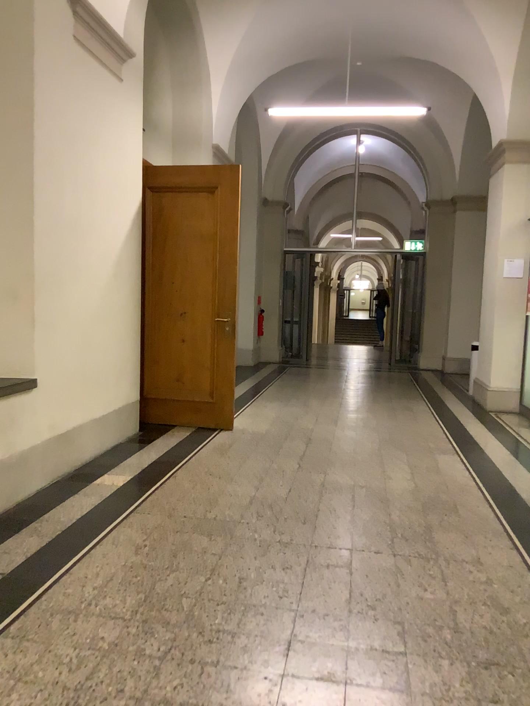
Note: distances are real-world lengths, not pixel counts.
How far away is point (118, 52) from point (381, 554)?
3.90 meters

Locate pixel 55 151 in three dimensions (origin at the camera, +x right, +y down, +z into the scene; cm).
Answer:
(-126, -117, 355)

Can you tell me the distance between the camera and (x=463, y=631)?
2.16m

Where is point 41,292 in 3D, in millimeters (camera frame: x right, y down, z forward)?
(-1321, -315, 3479)

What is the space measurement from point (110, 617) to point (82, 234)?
2594mm

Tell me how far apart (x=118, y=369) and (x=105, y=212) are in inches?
48.7

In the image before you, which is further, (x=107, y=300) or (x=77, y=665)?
(x=107, y=300)

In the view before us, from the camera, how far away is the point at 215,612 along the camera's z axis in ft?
7.29

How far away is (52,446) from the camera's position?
3.65 meters

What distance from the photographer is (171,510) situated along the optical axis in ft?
10.6

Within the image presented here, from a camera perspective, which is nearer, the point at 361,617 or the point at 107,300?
the point at 361,617

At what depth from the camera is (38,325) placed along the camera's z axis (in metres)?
3.48

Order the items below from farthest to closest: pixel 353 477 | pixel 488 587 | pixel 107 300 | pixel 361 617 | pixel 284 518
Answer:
pixel 107 300
pixel 353 477
pixel 284 518
pixel 488 587
pixel 361 617

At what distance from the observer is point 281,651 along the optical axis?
200 cm

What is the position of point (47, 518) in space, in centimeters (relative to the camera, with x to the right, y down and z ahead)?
(-114, 91, 307)

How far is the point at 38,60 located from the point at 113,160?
3.62 feet

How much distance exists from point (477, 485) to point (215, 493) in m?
1.71

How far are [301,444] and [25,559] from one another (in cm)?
258

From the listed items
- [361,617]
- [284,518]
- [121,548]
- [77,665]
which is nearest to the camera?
[77,665]

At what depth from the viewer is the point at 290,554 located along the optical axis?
2738 mm

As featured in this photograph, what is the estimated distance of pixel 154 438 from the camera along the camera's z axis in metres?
4.75

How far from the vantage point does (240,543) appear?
9.33ft
